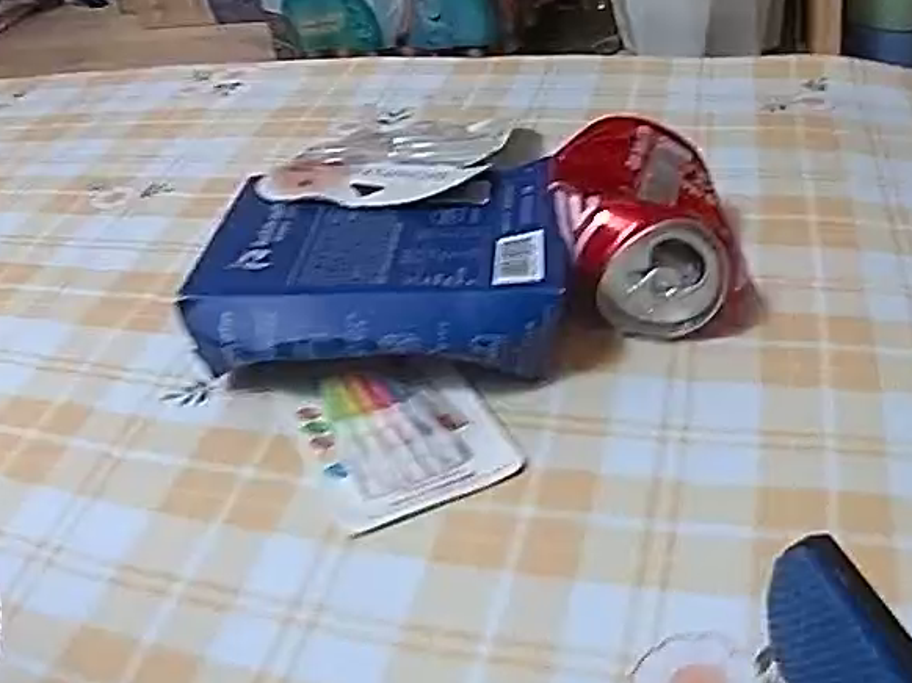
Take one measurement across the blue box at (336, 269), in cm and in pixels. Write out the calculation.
Physical size ≈ 15.3 cm
Opposite edges: (191, 269), (569, 269)
Size in the image = 569 - 191 = 378 px
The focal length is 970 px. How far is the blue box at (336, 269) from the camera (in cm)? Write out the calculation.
Distance from the camera = focal length * physical size / size in the image = 970 * 15.3 / 378 = 39.3 cm
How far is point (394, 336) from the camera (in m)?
0.355
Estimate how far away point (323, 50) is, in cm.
74.8
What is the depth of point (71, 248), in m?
0.526
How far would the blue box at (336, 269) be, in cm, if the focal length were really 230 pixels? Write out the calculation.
Distance from the camera = focal length * physical size / size in the image = 230 * 15.3 / 378 = 9.3 cm
